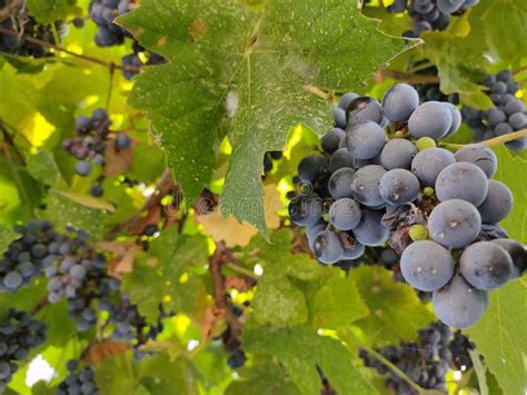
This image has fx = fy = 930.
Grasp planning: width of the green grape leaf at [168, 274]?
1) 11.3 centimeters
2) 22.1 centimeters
1)
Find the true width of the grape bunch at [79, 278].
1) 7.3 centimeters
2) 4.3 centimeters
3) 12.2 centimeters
1)
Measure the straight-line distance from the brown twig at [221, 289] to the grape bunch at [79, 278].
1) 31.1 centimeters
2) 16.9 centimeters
2)
